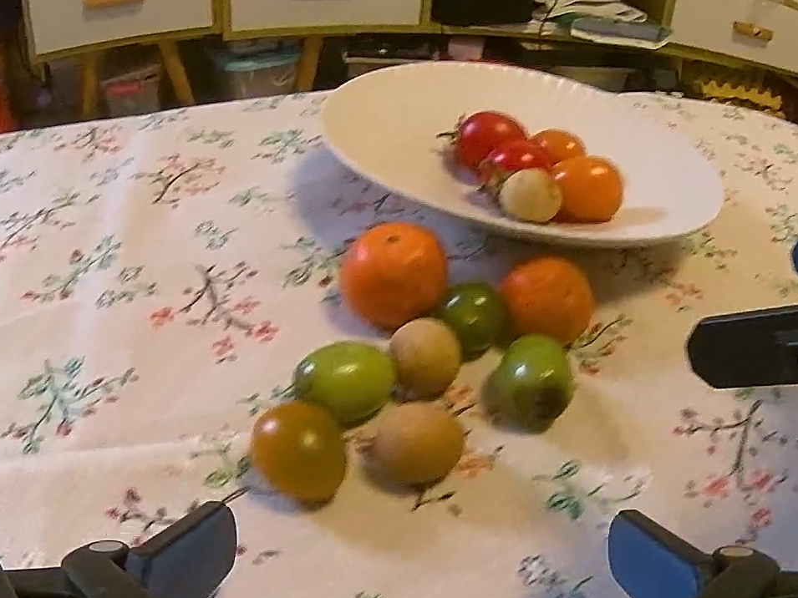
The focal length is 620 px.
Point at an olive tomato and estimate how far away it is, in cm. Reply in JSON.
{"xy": [297, 451], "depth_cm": 18.2}
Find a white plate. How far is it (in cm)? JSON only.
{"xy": [375, 134], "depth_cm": 31.1}
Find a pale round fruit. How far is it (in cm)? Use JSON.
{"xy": [530, 194], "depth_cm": 26.5}
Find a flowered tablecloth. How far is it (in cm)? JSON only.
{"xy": [24, 301], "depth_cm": 24.3}
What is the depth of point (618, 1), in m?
1.127
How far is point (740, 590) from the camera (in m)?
0.080
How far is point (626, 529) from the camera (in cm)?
12.8
